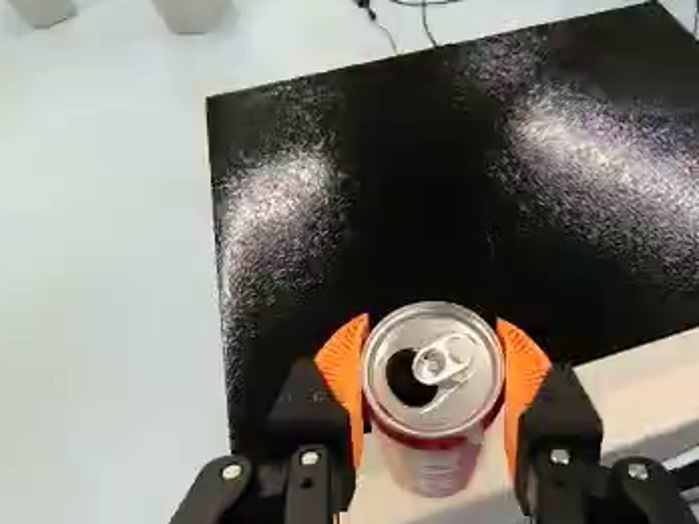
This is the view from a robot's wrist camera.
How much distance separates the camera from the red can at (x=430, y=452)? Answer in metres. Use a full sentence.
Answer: Relative to the camera, the red can at (x=430, y=452) sits at a depth of 0.176 metres.
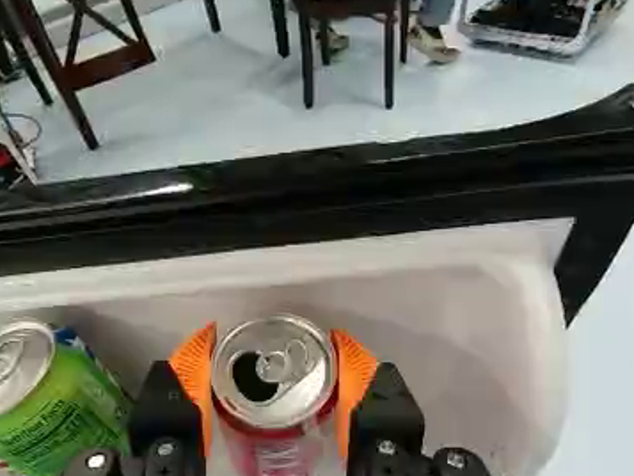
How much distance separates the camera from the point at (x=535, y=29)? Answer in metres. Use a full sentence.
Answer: Relative to the camera, the point at (x=535, y=29) sits at a depth of 1.998 metres.
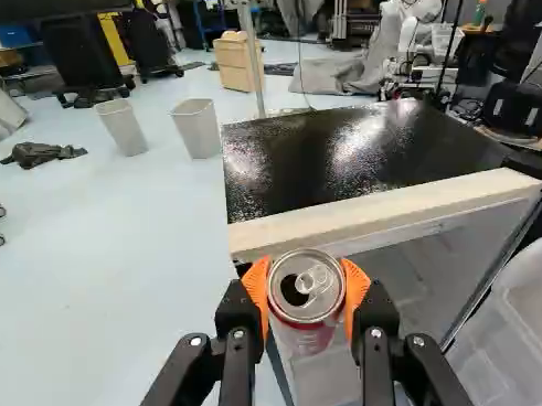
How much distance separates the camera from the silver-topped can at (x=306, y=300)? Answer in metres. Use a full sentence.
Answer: Relative to the camera, the silver-topped can at (x=306, y=300) sits at a depth of 0.172 metres.
